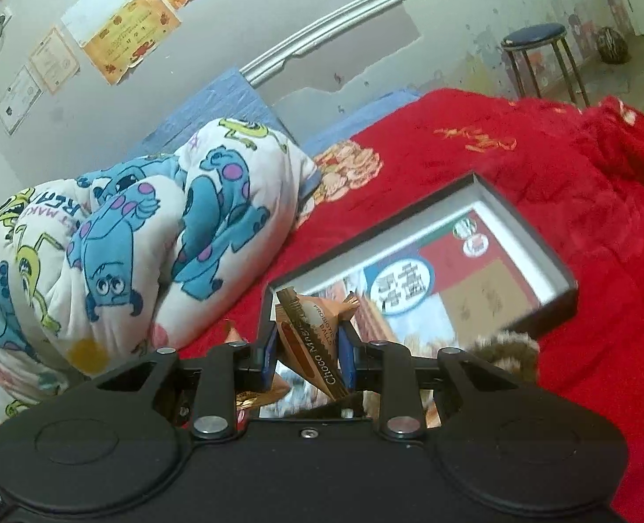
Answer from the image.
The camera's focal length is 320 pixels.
Q1. How far back from the lens is point x=188, y=31?
A1. 95.6 cm

Q2. What is the direct line distance between point x=316, y=200 and point x=48, y=280?
A2. 56.2 cm

Q3. Would you say point x=158, y=146 is behind point x=302, y=191, depth-wise, from the camera's view? (yes/no)
A3. yes

Q4. Is the separation between point x=520, y=123 and the camera under 100 cm? (yes/no)
A4. yes

